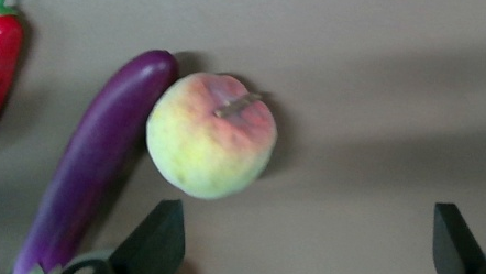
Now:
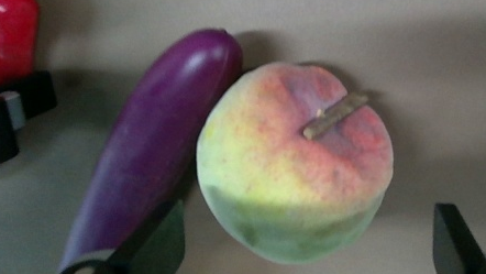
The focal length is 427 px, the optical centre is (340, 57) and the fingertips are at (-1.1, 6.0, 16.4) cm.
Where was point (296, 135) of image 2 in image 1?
[211, 115]
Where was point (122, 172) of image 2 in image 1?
[91, 146]
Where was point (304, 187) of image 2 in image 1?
[214, 144]
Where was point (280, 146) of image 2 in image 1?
[201, 121]
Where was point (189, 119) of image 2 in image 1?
[141, 109]
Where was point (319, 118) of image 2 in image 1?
[226, 106]
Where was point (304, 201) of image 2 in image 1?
[214, 153]
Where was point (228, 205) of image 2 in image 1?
[167, 158]
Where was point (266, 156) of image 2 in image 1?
[192, 126]
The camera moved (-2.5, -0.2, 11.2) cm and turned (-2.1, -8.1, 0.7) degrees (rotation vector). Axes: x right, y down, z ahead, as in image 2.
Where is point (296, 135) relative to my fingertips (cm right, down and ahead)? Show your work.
In image 1: (211, 115)
Lens distortion: small
With the camera's turn undone = (211, 115) rotated by (2.1, 8.1, -0.7) degrees = (276, 99)
Disparity in y = 99 − 135 = -36 px
Pixels from centre = 99 − 57 = 42 px
Depth = (focal length × move down − pixels from centre × move ahead) ÷ disparity = (427 × (-0.2) − 42 × 11.2) ÷ (-36) = (-85.4 − 470.4) ÷ (-36) = -555.8 ÷ (-36) = 15.4 cm
Right of the camera = (x − centre x) × depth ÷ focal length = (296 − 340) × 15.4 ÷ 427 = -1.6 cm
Down from the camera = (y − centre y) × depth ÷ focal length = (135 − 57) × 15.4 ÷ 427 = 2.8 cm
From the fingertips = (right, down, depth) − fingertips = (-1.6, 2.8, 15.4) − (-1.1, 6.0, 16.4) = (-0.5, -3.2, -1.0) cm
Between the fingers? no
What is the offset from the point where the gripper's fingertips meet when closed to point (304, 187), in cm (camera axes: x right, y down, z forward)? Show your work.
In image 1: (214, 144)
Lens distortion: small
With the camera's turn undone = (214, 144) rotated by (2.1, 8.1, -0.7) degrees = (279, 127)
Disparity in y = 127 − 187 = -60 px
Pixels from centre = 127 − 57 = 70 px
Depth = (focal length × move down − pixels from centre × move ahead) ÷ disparity = (427 × (-0.2) − 70 × 11.2) ÷ (-60) = (-85.4 − 784) ÷ (-60) = -869.4 ÷ (-60) = 14.5 cm
Right of the camera = (x − centre x) × depth ÷ focal length = (304 − 340) × 14.5 ÷ 427 = -1.2 cm
Down from the camera = (y − centre y) × depth ÷ focal length = (187 − 57) × 14.5 ÷ 427 = 4.4 cm
From the fingertips = (right, down, depth) − fingertips = (-1.2, 4.4, 14.5) − (-1.1, 6.0, 16.4) = (-0.1, -1.6, -1.9) cm
Between the fingers? maybe
